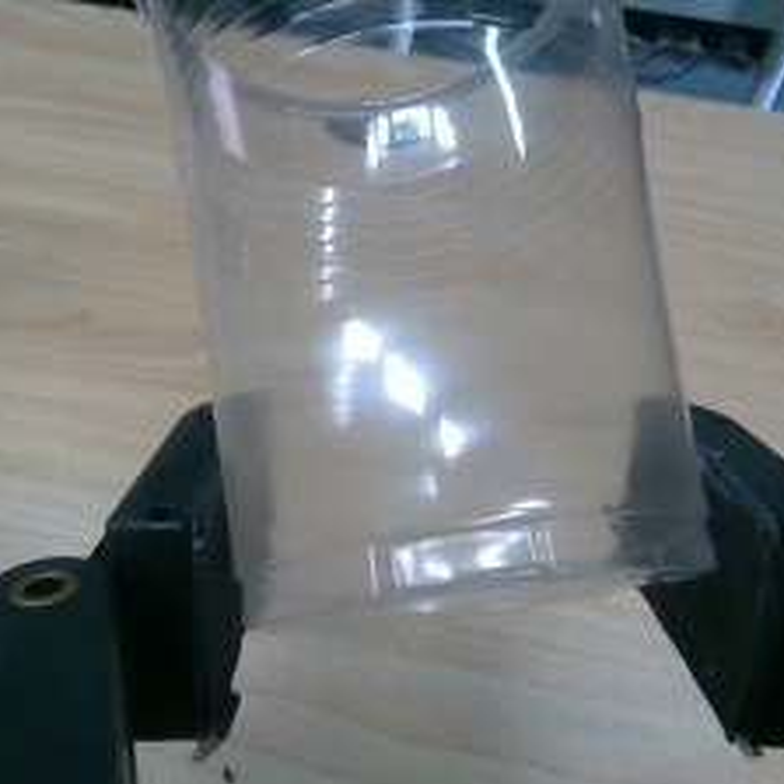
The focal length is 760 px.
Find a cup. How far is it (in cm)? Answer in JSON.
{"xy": [460, 460], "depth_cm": 7.5}
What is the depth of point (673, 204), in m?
0.328
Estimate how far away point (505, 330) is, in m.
0.077
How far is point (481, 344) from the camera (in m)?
0.077
